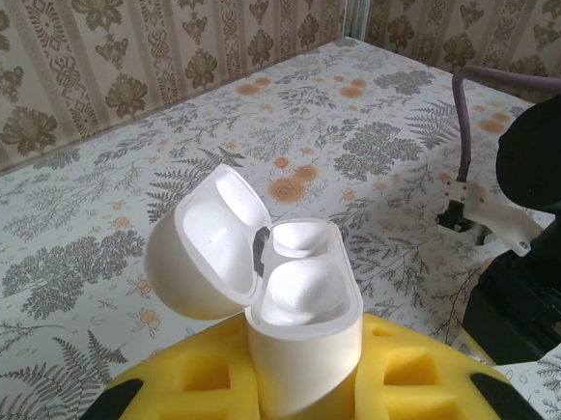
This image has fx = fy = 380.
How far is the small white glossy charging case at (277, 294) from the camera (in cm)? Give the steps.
Actual size ~ 4.4 cm
Edges: (189, 195), (348, 375)
Apparent size = sqrt((348 - 189)**2 + (375 - 195)**2) = 240 px
Distance = focal length * actual size / apparent size = 380 * 4.4 / 240 = 7.0 cm
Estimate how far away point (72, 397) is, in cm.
28.8
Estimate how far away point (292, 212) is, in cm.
44.4
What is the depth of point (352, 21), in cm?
88.4
